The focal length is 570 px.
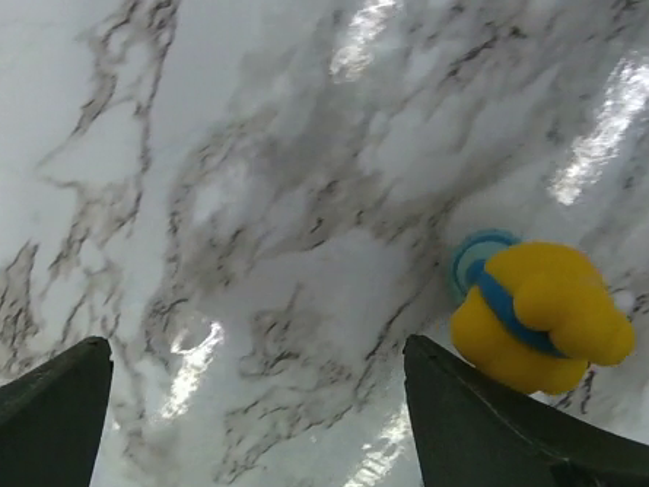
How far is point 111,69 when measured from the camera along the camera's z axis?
16.2 cm

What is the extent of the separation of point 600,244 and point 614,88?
0.04m

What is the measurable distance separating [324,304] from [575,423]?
86 mm

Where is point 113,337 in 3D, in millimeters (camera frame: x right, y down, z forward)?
(-69, 31, 181)

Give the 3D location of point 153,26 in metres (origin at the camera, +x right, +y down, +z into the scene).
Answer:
(-0.047, -0.060, 0.158)

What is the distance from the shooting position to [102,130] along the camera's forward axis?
16.7 cm

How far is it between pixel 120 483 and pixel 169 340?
0.06 meters

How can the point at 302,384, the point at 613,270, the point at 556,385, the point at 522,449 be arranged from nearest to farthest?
1. the point at 522,449
2. the point at 556,385
3. the point at 613,270
4. the point at 302,384

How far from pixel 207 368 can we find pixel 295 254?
0.05 m

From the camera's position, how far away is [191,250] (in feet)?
0.56

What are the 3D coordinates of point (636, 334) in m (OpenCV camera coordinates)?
(0.082, 0.024, 0.155)

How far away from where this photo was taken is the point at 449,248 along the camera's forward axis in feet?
0.52

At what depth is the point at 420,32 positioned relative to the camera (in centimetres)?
14.8

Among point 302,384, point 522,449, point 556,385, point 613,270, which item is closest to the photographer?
point 522,449

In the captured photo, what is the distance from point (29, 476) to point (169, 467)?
0.10m

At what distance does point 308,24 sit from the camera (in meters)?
0.15

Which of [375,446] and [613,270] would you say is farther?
[375,446]

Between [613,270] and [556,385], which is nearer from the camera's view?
[556,385]

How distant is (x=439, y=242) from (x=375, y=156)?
0.03 m

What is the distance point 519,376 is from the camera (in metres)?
0.12

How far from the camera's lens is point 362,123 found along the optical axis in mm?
155

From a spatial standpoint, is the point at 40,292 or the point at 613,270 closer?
the point at 613,270

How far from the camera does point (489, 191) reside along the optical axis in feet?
0.50
